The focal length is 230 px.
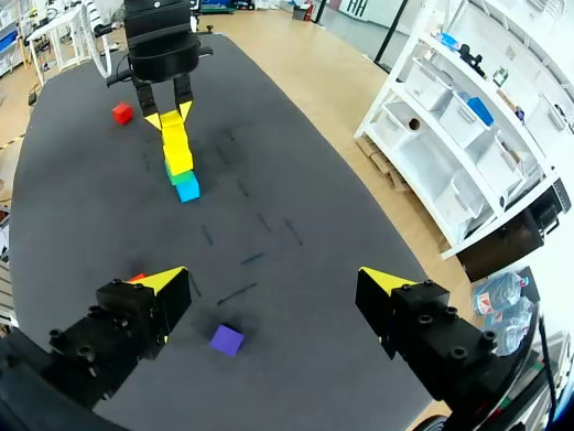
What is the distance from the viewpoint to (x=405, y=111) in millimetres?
1356

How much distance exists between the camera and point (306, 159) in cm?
42.7

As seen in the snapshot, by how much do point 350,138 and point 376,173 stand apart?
13.25 inches

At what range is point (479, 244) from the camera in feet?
3.881

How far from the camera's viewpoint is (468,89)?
41.33 inches

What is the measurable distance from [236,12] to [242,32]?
102.0cm

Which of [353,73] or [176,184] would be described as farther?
[353,73]

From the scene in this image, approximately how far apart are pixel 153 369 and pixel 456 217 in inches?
63.14

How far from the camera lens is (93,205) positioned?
0.276m

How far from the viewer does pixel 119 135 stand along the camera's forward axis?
1.131ft

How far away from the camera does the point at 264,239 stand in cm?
33.4

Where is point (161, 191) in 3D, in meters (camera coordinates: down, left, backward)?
(-0.034, 0.194, -0.323)

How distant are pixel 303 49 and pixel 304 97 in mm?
1110

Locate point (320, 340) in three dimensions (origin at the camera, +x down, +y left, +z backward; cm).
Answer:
(17.2, -4.5, -28.5)

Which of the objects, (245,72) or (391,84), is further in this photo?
(391,84)

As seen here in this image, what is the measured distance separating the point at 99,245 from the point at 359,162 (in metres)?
1.548

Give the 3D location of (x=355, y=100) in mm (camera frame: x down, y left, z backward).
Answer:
(-1050, -644, -1911)

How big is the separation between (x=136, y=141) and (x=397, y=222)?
56.09 inches

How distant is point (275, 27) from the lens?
245.4 centimetres

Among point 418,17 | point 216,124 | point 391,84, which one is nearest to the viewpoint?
point 216,124

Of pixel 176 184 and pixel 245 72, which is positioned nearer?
pixel 176 184

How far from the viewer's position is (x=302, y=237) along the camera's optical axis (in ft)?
1.150

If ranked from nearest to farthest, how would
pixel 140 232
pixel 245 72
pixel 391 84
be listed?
pixel 140 232, pixel 245 72, pixel 391 84
